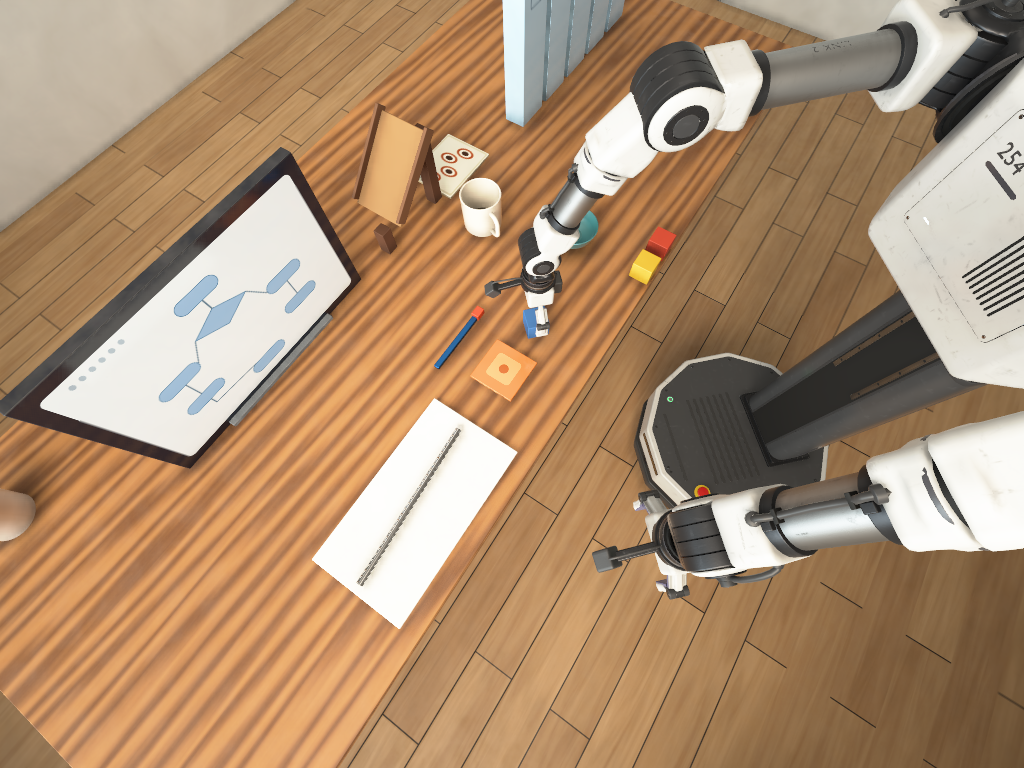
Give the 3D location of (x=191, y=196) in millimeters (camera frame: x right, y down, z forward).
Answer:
(-1497, -876, 2168)

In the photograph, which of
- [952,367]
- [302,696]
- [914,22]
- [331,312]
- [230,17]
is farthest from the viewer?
[230,17]

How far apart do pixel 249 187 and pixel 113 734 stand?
0.975 metres

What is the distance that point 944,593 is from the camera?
5.001 feet

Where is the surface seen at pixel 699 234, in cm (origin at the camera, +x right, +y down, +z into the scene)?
(82.9, -66.1, 205.1)

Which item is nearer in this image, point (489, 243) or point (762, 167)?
point (489, 243)

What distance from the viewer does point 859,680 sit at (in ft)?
4.725

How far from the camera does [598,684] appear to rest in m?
1.446

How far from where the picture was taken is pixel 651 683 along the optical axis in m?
1.445

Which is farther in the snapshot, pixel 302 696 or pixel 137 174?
pixel 137 174

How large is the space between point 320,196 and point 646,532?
145.4cm

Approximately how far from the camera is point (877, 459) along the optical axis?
30.9 centimetres

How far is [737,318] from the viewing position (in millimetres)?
1899

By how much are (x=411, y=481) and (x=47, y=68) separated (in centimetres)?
254.2

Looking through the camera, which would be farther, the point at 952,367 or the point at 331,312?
the point at 331,312

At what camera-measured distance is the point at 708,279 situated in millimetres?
1967

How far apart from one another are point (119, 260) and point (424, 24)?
199.1 cm

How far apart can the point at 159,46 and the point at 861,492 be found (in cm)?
323.3

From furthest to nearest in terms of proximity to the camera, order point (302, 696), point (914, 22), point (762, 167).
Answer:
point (762, 167) > point (302, 696) > point (914, 22)

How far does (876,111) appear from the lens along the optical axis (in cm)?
230.2

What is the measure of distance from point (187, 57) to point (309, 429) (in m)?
2.544

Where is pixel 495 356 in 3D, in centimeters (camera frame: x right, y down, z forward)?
(-3.7, -6.2, 105.4)

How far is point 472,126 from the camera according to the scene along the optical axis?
4.336 ft
